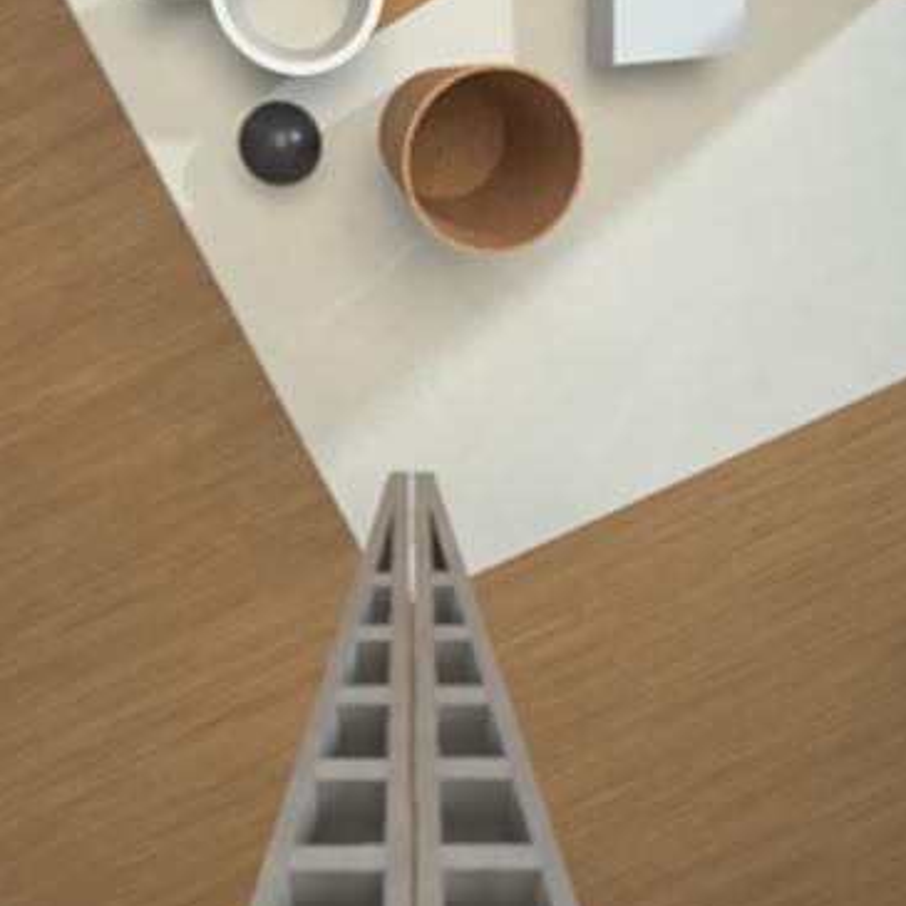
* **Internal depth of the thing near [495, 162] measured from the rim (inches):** 4.9 inches
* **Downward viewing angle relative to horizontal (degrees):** 64 deg
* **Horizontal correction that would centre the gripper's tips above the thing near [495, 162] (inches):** 2.9 inches
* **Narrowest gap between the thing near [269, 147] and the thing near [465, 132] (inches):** 1.2 inches
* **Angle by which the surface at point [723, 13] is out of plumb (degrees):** 90 deg
